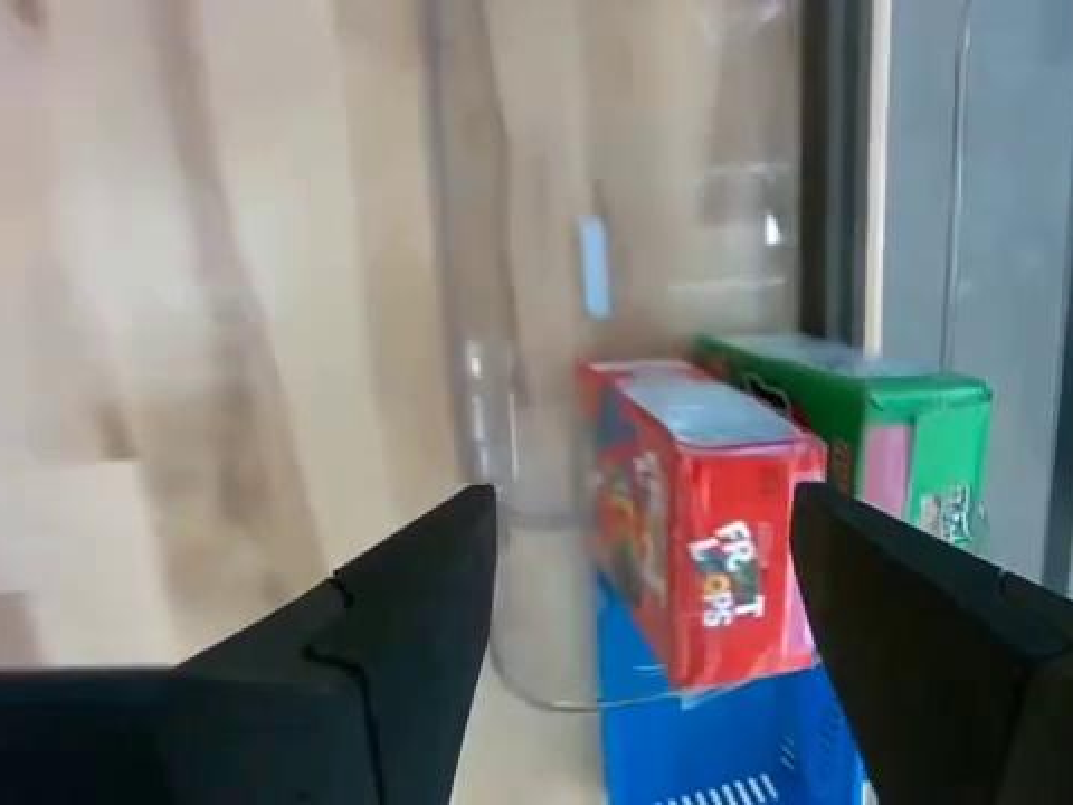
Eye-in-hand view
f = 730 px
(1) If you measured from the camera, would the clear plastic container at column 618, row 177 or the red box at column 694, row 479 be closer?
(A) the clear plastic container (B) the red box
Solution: B
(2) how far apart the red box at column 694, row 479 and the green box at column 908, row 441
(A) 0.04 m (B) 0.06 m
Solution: B
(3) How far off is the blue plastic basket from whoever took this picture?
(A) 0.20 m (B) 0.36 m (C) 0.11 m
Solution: B
